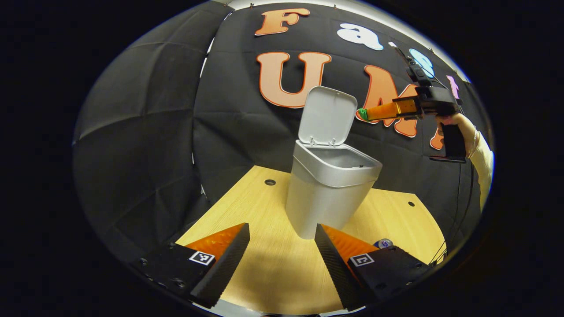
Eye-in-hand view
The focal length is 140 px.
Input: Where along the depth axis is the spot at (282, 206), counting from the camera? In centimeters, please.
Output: About 52.9cm.
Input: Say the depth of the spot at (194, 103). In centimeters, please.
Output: About 55.3cm.
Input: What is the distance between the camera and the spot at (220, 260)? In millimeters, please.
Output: About 66mm.
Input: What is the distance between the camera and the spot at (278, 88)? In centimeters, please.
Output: About 54.3cm.
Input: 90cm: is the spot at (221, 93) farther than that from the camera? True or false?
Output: False.
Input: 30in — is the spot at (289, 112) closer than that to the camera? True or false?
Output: True.
